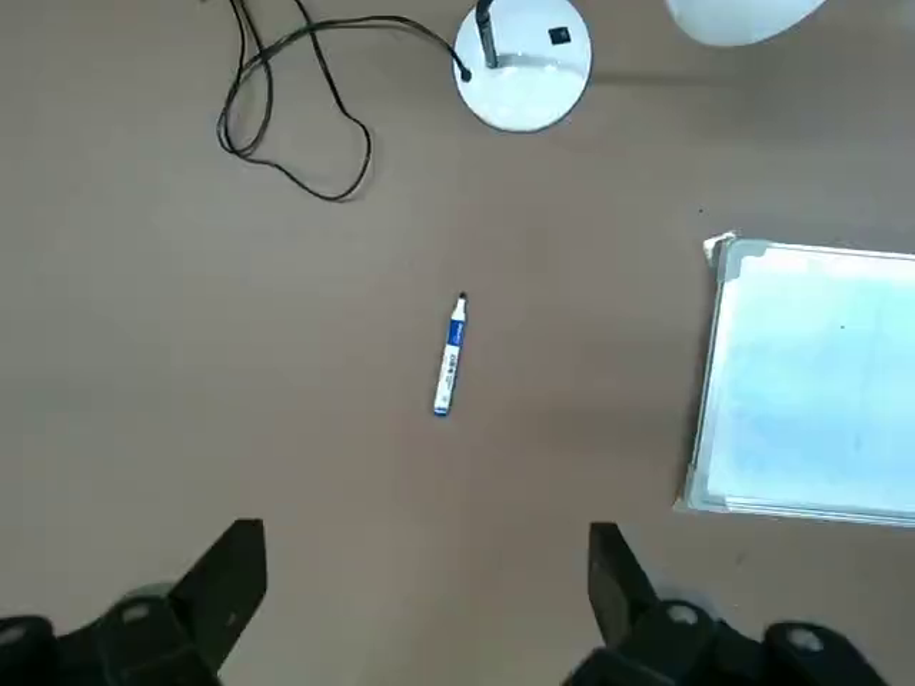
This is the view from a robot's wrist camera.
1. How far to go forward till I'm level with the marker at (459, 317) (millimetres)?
about 446 millimetres
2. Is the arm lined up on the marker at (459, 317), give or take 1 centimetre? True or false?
false
